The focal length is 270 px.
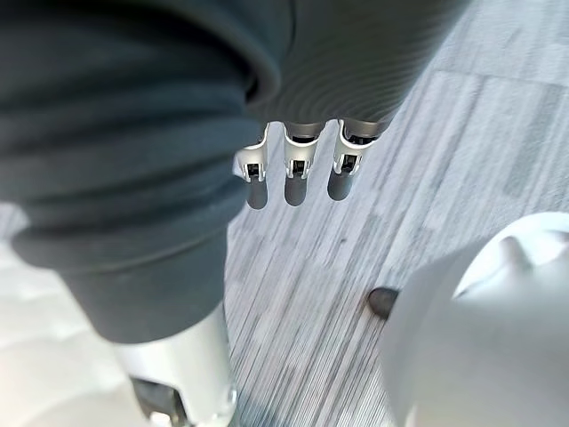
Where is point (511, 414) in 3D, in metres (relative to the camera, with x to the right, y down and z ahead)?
(0.109, 0.088, 0.123)

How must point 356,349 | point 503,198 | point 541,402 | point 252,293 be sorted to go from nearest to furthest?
point 541,402 < point 503,198 < point 356,349 < point 252,293

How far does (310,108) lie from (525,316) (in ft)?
0.544

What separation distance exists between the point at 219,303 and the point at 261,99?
54 millimetres

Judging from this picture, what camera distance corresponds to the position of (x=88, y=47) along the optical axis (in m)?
0.037

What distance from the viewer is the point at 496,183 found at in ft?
1.484

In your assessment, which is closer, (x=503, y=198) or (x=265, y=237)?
(x=503, y=198)

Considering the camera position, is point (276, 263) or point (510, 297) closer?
point (510, 297)

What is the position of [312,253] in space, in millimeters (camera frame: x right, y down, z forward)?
(83, 65, 634)

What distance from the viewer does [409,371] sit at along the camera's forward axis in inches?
6.63

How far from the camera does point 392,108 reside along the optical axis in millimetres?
88

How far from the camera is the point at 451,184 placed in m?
0.481

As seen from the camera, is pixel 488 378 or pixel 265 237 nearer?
pixel 488 378

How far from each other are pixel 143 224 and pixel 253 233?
2.189ft

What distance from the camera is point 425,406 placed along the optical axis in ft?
0.489

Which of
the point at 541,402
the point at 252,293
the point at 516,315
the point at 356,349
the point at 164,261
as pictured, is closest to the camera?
the point at 164,261

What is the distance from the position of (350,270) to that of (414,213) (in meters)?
0.179

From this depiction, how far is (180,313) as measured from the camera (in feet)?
0.207

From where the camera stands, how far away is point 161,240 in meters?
0.054

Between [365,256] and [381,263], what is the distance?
0.044 metres

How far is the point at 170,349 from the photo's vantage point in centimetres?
6.5

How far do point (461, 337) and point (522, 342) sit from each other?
27mm

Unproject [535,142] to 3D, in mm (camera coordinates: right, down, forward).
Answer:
(422, -136, 435)
